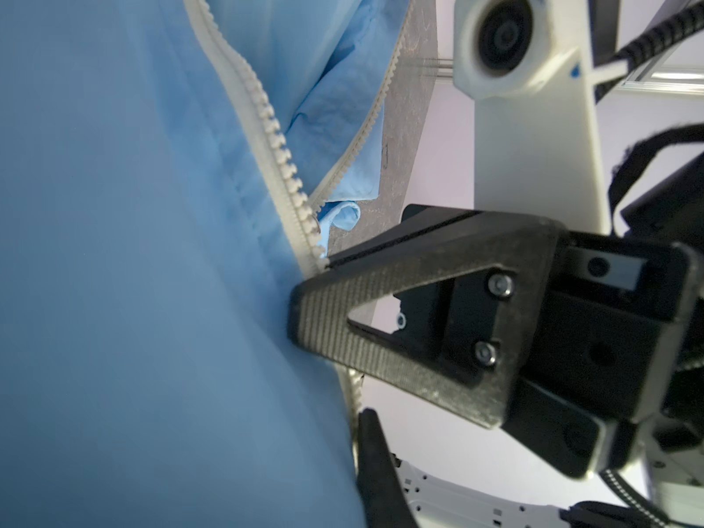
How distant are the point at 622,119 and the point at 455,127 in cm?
32.7

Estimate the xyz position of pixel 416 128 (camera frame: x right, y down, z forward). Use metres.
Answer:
(0.138, -0.272, 0.640)

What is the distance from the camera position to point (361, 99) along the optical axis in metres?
0.153

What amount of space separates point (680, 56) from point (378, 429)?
0.855 m

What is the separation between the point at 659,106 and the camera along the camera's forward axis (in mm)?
617

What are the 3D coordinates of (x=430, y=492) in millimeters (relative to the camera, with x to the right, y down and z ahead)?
(93, 254, 361)

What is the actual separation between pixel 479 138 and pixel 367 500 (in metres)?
0.105

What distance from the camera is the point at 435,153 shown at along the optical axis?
725 millimetres

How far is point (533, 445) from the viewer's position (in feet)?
0.288

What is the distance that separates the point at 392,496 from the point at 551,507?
1.232 feet

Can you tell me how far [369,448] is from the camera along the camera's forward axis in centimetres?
7.9

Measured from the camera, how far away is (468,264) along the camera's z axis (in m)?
0.081

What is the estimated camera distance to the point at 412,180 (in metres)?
0.728

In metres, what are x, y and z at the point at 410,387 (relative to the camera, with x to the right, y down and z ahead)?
(0.017, 0.033, 0.086)

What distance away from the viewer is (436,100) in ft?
2.401

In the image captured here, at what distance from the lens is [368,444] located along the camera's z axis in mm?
80
